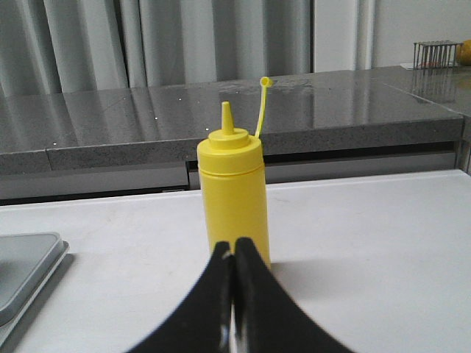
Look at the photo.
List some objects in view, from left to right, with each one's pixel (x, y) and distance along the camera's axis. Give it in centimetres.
- gray tray: [27, 261], 41.7 cm
- yellow squeeze bottle: [232, 169], 31.4 cm
- black wire basket: [439, 54], 101.1 cm
- orange fruit: [463, 51], 99.4 cm

